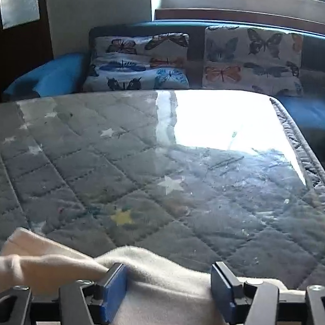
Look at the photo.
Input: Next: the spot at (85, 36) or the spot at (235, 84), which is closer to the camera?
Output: The spot at (235, 84).
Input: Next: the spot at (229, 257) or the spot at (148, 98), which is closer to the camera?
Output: The spot at (229, 257).
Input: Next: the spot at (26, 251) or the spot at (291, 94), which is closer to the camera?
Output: The spot at (26, 251).
